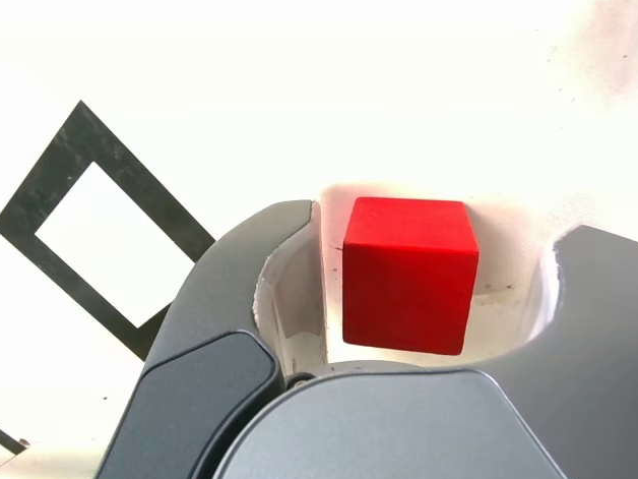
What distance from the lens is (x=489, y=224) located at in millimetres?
151

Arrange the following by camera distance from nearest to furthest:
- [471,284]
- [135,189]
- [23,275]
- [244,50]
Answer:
[471,284] < [244,50] < [135,189] < [23,275]

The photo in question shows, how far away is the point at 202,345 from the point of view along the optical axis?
2.82 inches

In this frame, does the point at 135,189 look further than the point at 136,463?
Yes

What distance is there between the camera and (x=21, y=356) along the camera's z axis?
248 mm

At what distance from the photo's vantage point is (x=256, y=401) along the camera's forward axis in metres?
0.063

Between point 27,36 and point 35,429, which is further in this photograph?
point 35,429

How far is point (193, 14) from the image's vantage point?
0.451 ft

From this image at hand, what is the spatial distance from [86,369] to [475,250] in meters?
0.239

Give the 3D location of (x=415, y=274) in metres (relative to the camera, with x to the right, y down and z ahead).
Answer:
(0.029, 0.010, 0.119)

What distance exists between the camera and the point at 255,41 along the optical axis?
0.137 meters

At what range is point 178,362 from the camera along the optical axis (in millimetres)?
69

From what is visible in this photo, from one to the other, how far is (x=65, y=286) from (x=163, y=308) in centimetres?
5.8

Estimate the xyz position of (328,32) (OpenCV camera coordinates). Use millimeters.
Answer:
(3, -69, 132)

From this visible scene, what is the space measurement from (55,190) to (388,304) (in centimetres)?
16.3

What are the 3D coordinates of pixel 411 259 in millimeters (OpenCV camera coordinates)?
(27, 6, 117)

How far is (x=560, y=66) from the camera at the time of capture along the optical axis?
12.4 centimetres

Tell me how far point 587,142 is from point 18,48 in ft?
0.703

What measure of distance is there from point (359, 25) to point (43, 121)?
13.9 centimetres

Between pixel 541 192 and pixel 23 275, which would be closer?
pixel 541 192

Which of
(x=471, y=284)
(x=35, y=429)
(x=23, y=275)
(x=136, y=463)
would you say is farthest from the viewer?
(x=35, y=429)

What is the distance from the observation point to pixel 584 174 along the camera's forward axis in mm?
136

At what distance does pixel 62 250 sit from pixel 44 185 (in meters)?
0.035
